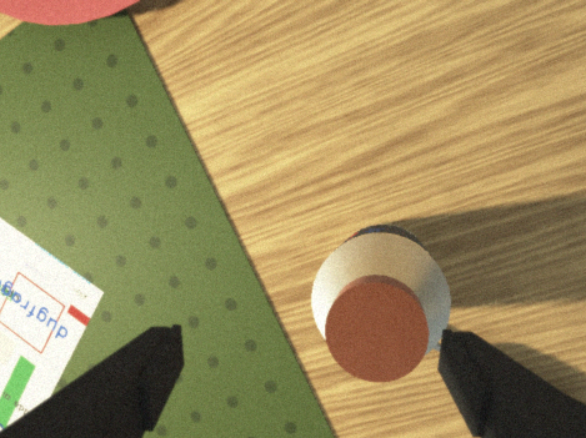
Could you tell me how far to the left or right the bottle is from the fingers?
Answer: 0.8in right.
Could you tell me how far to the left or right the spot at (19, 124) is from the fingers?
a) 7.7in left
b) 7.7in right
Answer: a) 7.7in left
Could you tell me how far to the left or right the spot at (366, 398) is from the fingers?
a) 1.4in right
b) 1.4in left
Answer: a) 1.4in right
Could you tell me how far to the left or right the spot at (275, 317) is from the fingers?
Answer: 0.7in left.
